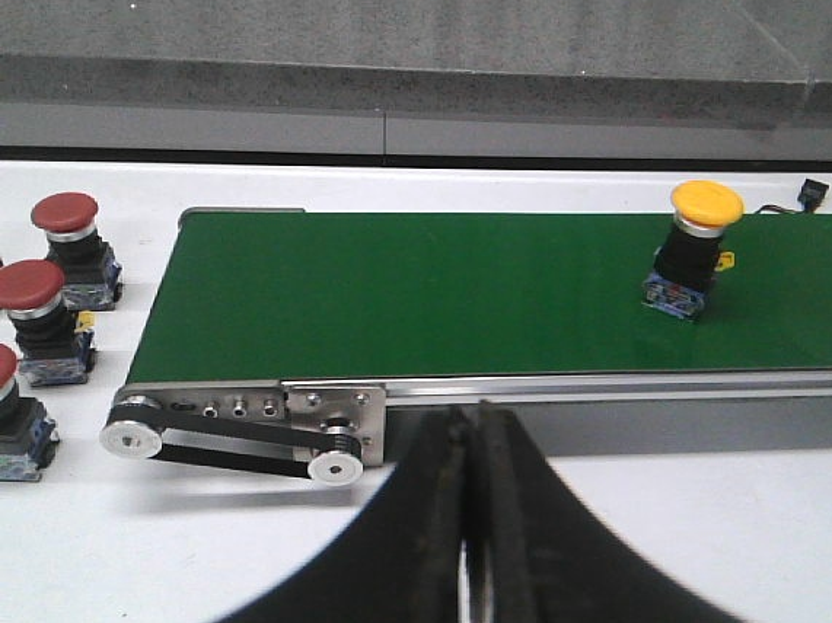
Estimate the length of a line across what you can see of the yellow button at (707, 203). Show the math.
Physical size ≈ 3.8 cm
Endpoints: (673, 203), (743, 203)
Apparent size = 743 - 673 = 70 px
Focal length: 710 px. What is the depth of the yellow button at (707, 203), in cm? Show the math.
Depth = focal length × physical size / apparent size = 710 × 3.8 / 70 = 38.5 cm
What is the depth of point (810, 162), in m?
0.702
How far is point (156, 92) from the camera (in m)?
0.587
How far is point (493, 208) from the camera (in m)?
0.613
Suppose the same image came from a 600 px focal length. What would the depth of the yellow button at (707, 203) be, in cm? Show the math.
Depth = focal length × physical size / apparent size = 600 × 3.8 / 70 = 32.6 cm
